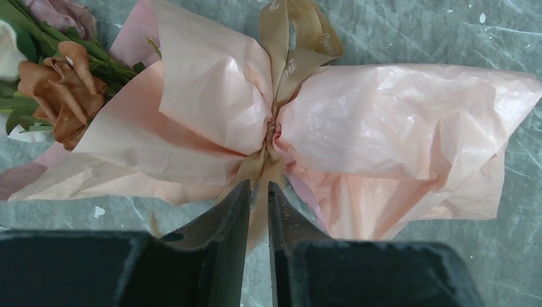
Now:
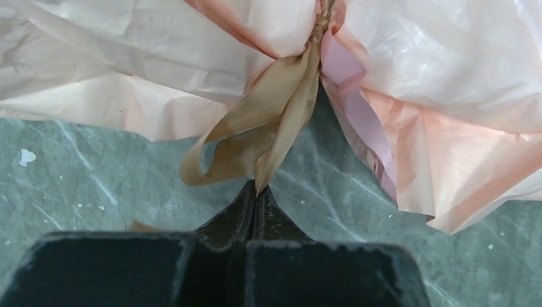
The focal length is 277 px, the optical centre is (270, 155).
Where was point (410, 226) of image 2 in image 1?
hidden
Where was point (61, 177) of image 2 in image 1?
[122, 226]
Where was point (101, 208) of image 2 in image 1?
hidden
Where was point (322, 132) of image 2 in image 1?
hidden
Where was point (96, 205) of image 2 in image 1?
hidden
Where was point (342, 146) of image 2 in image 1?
hidden
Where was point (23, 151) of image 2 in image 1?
[96, 207]
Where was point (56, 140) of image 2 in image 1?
[119, 200]
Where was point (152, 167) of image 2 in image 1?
[186, 218]
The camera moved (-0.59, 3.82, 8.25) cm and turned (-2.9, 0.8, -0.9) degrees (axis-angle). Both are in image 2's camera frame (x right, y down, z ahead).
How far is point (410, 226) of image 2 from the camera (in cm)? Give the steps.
Match in image 1: hidden, so can't triangulate
Depth by eye ≈ 18.0 cm
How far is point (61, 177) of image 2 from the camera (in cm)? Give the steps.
Match in image 1: (122, 226)
Lens distortion: small
Without the rotation = (122, 226) rotated by (2.9, -0.8, 0.9) degrees = (118, 209)
Parallax in x = 118 − 61 = 57 px
Pixels from centre = 118 − 270 = -152 px
Depth = (focal length × move right − pixels from centre × move ahead) ÷ parallax = (277 × (-0.59) − (-152) × 8.25) ÷ 57 = (-163.43 − (-1254)) ÷ 57 = 1090.57 ÷ 57 = 19.1 cm
